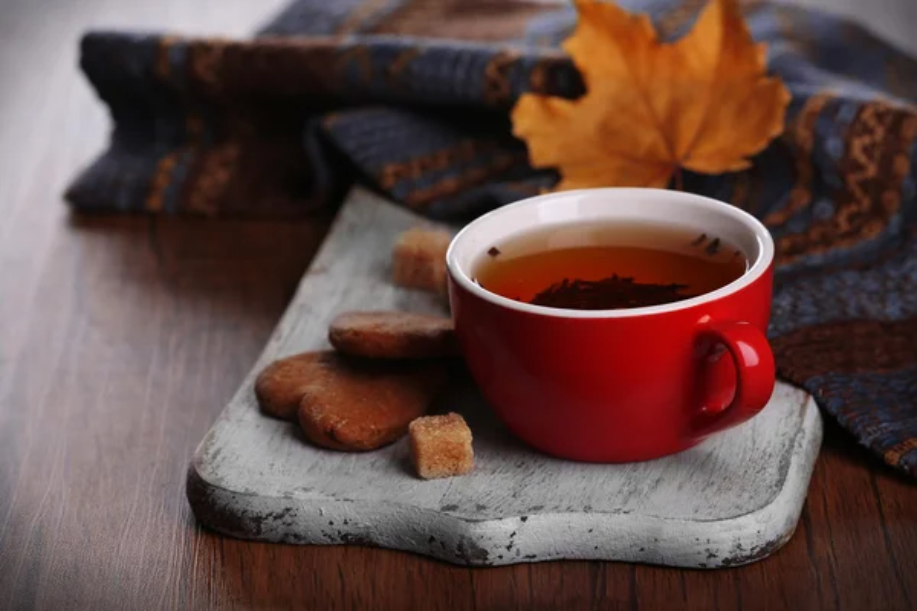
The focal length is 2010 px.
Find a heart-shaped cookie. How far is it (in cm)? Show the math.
Position in the image: (350, 396)
Edge pixels: (257, 394), (434, 396)
Size in pixels = √((434 - 257)² + (396 - 394)²) = 177 px
True size ≈ 6.1 cm
Depth = focal length · true size / size in pixels = 2010 · 6.1 / 177 = 69.3 cm
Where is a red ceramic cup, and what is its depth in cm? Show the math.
Position in the image: (618, 350)
Edge pixels: (456, 329), (767, 347)
Size in pixels = √((767 - 456)² + (347 - 329)²) = 312 px
True size ≈ 10.1 cm
Depth = focal length · true size / size in pixels = 2010 · 10.1 / 312 = 65.1 cm
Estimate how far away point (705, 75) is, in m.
0.812
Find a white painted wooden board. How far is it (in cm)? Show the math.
Position in the image: (505, 478)
Edge pixels: (225, 414), (798, 515)
Size in pixels = √((798 - 225)² + (515 - 414)²) = 582 px
True size ≈ 19.0 cm
Depth = focal length · true size / size in pixels = 2010 · 19.0 / 582 = 65.6 cm
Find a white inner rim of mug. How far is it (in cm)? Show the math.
Position in the image: (609, 210)
Edge pixels: (450, 246), (767, 231)
Size in pixels = √((767 - 450)² + (246 - 231)²) = 317 px
True size ≈ 11.2 cm
Depth = focal length · true size / size in pixels = 2010 · 11.2 / 317 = 71.0 cm
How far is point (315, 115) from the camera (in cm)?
93.1
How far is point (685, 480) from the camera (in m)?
0.654
